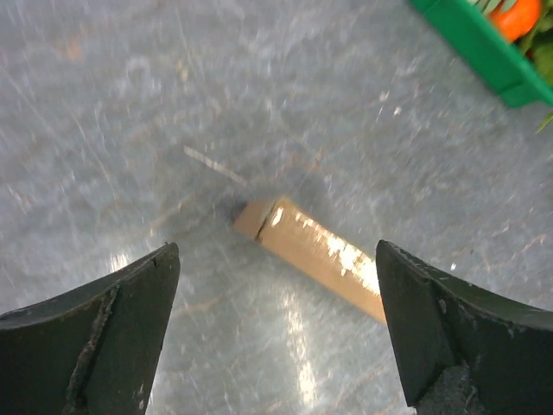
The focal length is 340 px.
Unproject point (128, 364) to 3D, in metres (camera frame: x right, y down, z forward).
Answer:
(-0.045, 0.046, 0.099)

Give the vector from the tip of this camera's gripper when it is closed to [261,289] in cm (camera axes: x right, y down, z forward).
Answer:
(-1.8, 6.2, 19.4)

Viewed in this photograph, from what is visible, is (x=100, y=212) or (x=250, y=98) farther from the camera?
(x=250, y=98)

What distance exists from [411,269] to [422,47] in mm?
416

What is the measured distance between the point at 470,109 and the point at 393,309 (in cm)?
41.7

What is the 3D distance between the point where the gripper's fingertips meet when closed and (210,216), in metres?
0.20

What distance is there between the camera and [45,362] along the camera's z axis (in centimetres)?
6.4

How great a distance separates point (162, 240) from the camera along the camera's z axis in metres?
0.32

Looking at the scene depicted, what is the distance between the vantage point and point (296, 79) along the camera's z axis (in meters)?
0.38

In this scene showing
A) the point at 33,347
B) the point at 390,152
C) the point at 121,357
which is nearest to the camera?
the point at 33,347

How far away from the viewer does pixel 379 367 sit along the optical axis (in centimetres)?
37.4

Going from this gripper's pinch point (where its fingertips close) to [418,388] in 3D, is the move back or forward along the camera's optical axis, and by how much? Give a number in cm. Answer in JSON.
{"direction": "back", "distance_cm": 4.5}

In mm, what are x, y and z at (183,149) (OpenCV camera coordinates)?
(-97, -58, 333)

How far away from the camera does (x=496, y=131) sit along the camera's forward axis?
456 millimetres

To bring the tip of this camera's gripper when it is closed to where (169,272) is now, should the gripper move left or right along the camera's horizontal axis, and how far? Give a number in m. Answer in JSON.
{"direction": "left", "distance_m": 0.042}

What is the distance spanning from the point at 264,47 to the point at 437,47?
0.23 meters

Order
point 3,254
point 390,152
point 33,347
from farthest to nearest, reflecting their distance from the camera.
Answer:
1. point 390,152
2. point 3,254
3. point 33,347

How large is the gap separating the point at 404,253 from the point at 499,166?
1.345 feet

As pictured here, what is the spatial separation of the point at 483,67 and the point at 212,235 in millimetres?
404

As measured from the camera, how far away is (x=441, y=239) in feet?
1.36

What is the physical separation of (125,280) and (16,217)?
26.1 centimetres

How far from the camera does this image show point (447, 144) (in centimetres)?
42.9

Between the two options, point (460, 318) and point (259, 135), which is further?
point (259, 135)

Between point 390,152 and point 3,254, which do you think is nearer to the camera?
point 3,254

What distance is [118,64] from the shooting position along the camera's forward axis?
12.70 inches

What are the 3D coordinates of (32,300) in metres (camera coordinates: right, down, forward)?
(-0.213, 0.078, 0.286)

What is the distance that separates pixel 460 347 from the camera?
0.08 meters
